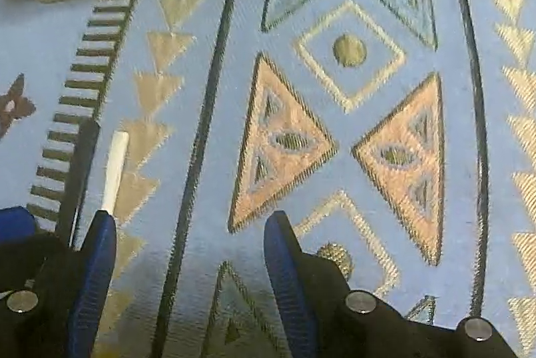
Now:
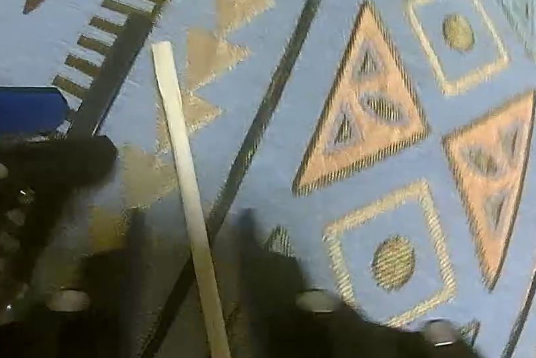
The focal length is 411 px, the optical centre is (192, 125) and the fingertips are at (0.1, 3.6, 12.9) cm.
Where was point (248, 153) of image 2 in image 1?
[187, 211]
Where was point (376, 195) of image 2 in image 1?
[300, 215]
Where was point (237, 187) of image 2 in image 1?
[185, 239]
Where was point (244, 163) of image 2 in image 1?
[185, 219]
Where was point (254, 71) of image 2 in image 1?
[179, 143]
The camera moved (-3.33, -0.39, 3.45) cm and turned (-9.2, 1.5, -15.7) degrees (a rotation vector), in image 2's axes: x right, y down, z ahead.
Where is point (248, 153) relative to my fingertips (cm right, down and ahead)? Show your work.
Match in image 1: (187, 211)
Lens distortion: small
Corrected for the turn = (187, 211) rotated by (9.2, -1.5, 15.7) degrees = (163, 139)
Shift in x = 163 - 248 = -85 px
Pixels from centre = 163 - 192 = -29 px
Depth = (focal length * move right - pixels from centre * move ahead) / shift = (411 * (-3.33) - (-29) * 3.45) / (-85) = (-1368.63 - (-100.05)) / (-85) = -1268.58 / (-85) = 14.9 cm
Right of the camera = (x - centre x) * depth / focal length = (248 - 192) * 14.9 / 411 = 2.0 cm
Down from the camera = (y - centre y) * depth / focal length = (153 - 125) * 14.9 / 411 = 1.0 cm
From the fingertips = (right, down, depth) - fingertips = (2.0, 1.0, 14.9) - (0.1, 3.6, 12.9) = (1.9, -2.6, 2.0) cm
If I closed now, would that point be between the fingertips? no
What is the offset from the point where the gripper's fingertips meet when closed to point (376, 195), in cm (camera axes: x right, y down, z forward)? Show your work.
Match in image 1: (300, 215)
Lens distortion: too large to triangulate
Depth ≈ 13.6 cm
Right of the camera ≈ 6.6 cm
Down from the camera ≈ 2.5 cm
From the fingertips = (right, down, depth) - fingertips = (6.6, 2.5, 13.6) - (0.1, 3.6, 12.9) = (6.5, -1.1, 0.7) cm
If I closed now, would that point be between the fingertips? no
